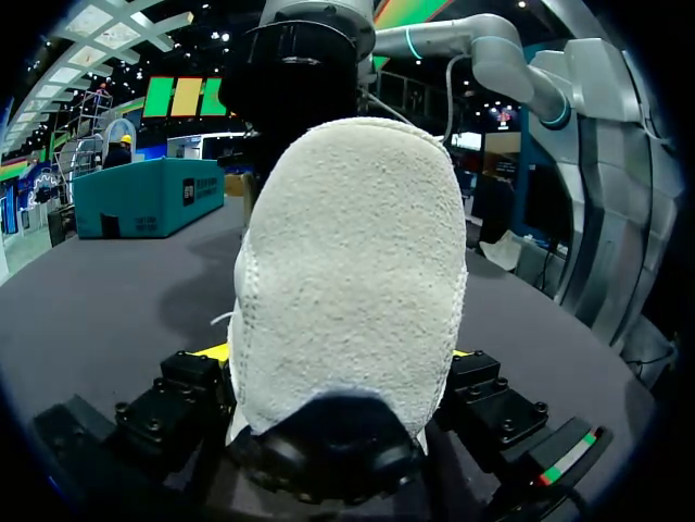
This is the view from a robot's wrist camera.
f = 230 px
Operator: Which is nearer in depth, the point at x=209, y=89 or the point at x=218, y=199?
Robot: The point at x=218, y=199.
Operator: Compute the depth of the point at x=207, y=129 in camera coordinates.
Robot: 13.8 ft.
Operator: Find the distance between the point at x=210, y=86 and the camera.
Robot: 12.2 ft.
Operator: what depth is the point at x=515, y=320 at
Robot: 0.6 ft.
